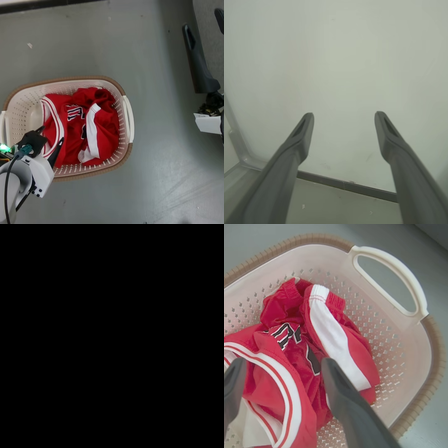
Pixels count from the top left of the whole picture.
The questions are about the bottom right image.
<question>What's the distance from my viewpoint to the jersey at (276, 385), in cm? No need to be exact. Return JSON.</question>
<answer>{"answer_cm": 19}</answer>
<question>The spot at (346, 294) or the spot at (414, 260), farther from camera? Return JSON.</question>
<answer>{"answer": "spot at (414, 260)"}</answer>
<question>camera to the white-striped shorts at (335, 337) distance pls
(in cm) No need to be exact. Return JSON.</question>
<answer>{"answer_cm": 22}</answer>
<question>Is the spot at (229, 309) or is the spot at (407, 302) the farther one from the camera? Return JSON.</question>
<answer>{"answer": "spot at (407, 302)"}</answer>
